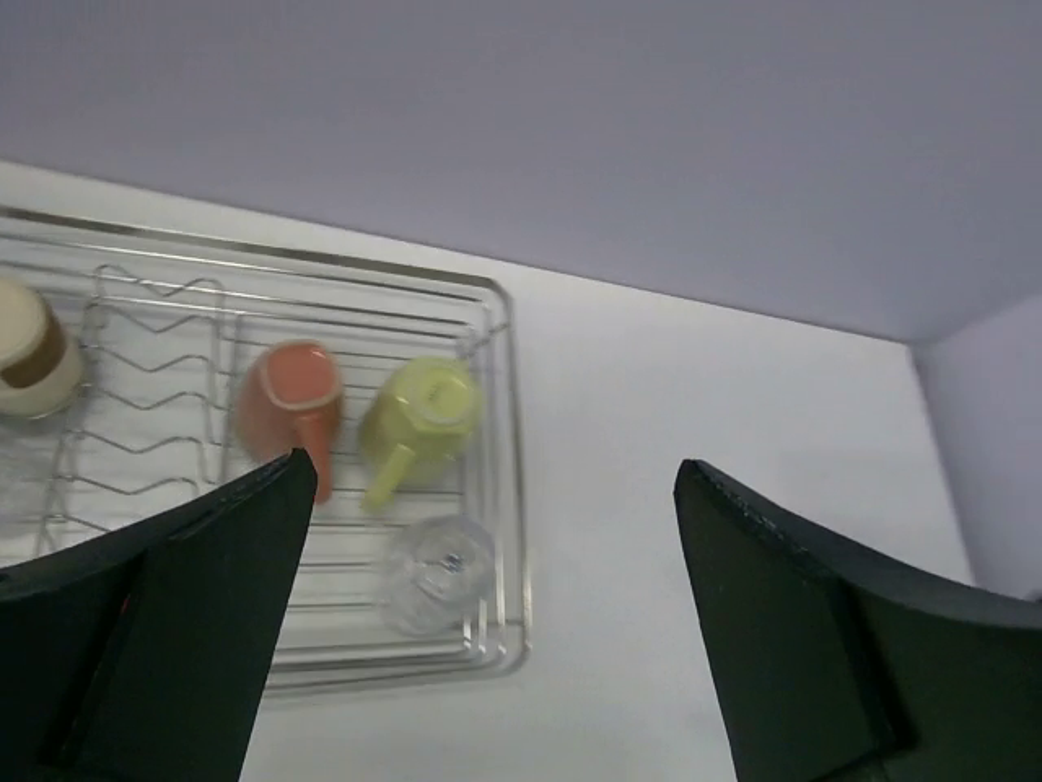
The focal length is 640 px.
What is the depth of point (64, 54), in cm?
43.7
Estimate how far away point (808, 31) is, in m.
0.436
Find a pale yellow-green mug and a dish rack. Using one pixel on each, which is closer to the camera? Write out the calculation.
Pale yellow-green mug: at (420, 419), depth ≈ 43.9 cm
Dish rack: at (171, 313), depth ≈ 53.4 cm
Compare the depths: 43.9 < 53.4
Closer to the camera: pale yellow-green mug
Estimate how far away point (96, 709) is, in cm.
7.5
